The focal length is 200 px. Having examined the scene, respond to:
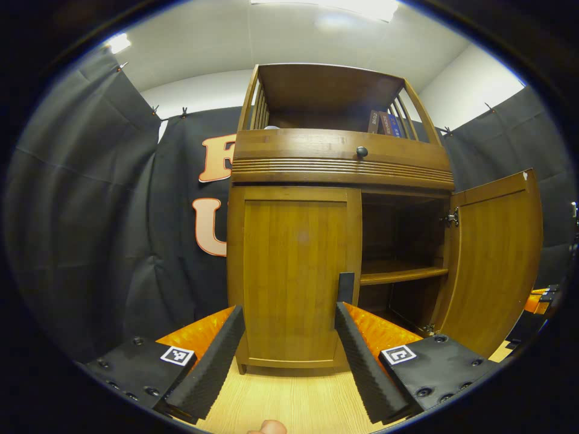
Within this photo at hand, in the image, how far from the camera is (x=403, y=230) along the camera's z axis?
671 mm

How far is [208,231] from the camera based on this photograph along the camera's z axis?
36.06 inches

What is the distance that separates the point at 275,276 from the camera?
38.2 centimetres

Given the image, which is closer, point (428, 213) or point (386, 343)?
point (386, 343)

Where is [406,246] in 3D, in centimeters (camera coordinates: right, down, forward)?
(45.3, 12.6, 63.8)

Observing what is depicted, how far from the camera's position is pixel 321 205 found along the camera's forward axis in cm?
39.5

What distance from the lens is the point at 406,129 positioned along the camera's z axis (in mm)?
585

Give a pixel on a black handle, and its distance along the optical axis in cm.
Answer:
(345, 289), 33.3 cm

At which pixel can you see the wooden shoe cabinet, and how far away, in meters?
(341,159), 0.401 meters

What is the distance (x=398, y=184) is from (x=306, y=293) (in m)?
0.345

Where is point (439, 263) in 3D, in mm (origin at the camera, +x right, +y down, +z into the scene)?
(434, 151, 418)

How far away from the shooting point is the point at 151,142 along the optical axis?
0.882 m

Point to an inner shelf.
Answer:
(400, 272)

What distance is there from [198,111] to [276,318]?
57.13 inches

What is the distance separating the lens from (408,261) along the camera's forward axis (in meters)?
0.588

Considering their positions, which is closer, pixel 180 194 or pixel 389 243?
pixel 389 243

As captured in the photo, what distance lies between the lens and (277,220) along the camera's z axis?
39.5cm

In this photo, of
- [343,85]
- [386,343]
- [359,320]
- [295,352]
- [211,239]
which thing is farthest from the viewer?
[211,239]

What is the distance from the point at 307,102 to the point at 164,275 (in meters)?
1.282

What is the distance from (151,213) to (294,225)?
884mm
